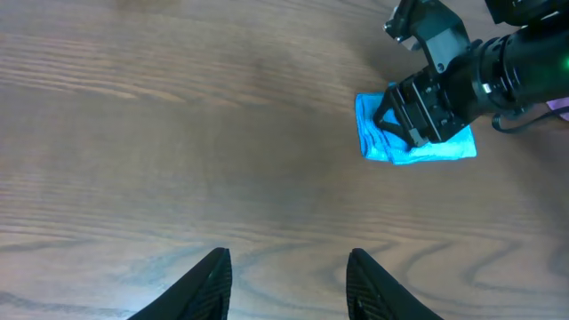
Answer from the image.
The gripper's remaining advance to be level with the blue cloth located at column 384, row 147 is 29cm.
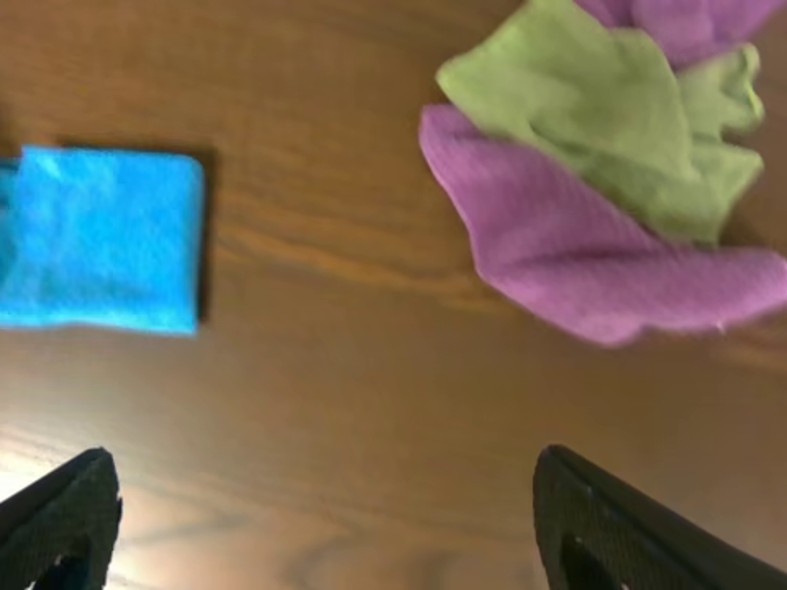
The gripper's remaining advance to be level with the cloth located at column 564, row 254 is 28cm.
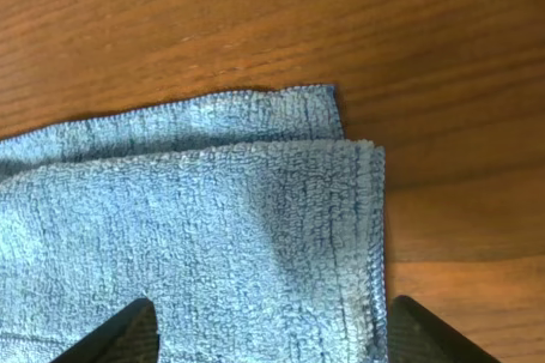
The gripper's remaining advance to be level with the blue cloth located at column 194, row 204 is 7cm.
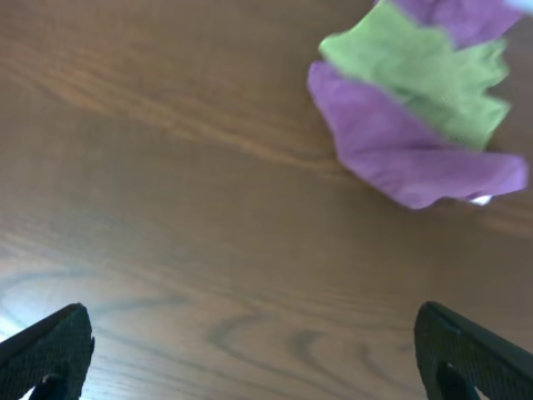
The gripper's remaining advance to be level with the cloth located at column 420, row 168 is 31cm.
